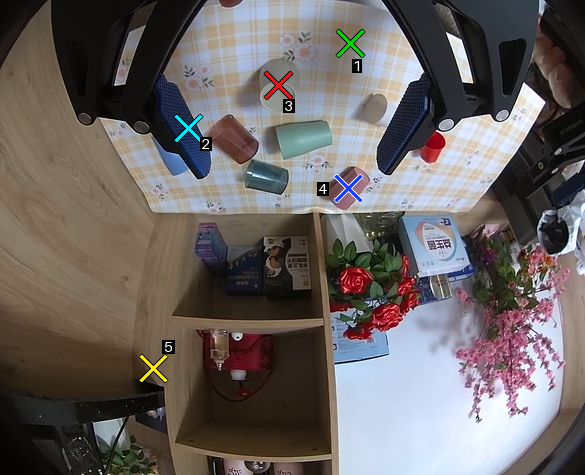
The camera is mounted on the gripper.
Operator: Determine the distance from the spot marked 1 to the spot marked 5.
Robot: 84.6 centimeters
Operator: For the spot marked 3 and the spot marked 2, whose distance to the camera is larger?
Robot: The spot marked 3
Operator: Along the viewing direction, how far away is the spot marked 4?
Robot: 55.1 centimeters
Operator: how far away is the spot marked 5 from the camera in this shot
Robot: 42.7 centimeters
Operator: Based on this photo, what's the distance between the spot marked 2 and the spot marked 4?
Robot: 50.4 centimeters
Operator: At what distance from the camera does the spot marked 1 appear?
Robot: 27.9 centimeters
